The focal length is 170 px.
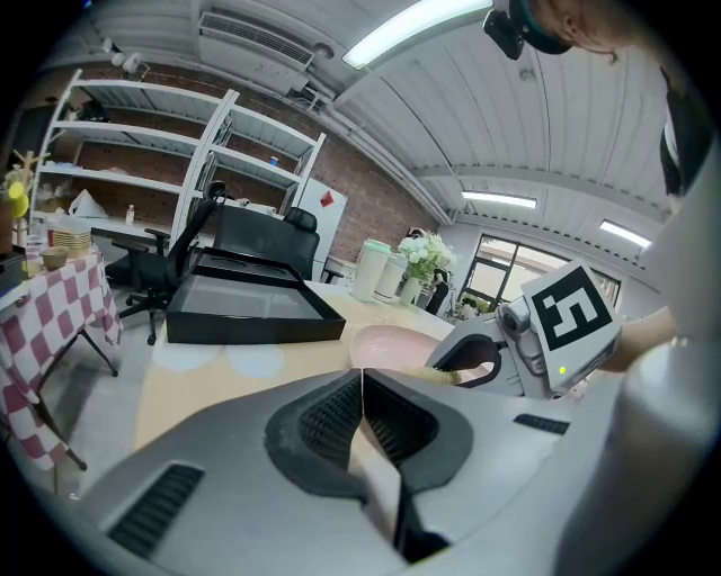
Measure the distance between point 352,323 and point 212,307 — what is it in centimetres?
24.7

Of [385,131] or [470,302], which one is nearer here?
[385,131]

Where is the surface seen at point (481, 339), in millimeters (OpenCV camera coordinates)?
(133, 58, 157)

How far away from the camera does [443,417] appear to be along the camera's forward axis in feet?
0.158

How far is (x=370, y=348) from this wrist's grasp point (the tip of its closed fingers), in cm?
14.4

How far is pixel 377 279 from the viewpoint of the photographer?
1.773ft

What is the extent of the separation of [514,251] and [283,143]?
4.743m

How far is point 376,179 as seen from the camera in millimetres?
2701

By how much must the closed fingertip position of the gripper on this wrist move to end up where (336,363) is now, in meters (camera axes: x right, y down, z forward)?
(-0.037, 0.045, 0.093)

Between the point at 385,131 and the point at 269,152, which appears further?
the point at 385,131

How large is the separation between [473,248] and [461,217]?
2.723ft

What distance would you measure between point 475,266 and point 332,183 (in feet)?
12.145

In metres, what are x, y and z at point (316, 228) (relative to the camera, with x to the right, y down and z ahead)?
(-0.418, -0.557, 1.583)

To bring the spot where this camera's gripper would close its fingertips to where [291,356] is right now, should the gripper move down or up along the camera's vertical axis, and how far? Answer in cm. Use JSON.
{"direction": "down", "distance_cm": 3.0}

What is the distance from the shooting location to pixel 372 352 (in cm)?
24.2

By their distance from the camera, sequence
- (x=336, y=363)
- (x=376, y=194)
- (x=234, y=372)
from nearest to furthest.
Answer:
(x=234, y=372) → (x=336, y=363) → (x=376, y=194)

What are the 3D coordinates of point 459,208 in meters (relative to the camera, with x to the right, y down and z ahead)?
(2.412, -1.873, 3.563)

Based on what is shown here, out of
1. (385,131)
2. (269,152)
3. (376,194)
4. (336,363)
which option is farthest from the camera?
(376,194)

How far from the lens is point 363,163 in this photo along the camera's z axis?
7.999ft

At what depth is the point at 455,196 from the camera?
3.117 meters

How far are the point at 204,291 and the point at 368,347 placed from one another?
27.4 cm

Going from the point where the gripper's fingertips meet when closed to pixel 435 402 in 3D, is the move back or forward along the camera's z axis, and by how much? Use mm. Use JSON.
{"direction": "back", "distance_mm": 51}

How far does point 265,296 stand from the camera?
29.4 centimetres

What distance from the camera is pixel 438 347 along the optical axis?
189mm

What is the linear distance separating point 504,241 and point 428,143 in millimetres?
2904

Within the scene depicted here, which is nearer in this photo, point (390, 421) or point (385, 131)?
point (390, 421)

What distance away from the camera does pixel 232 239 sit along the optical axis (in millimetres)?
880
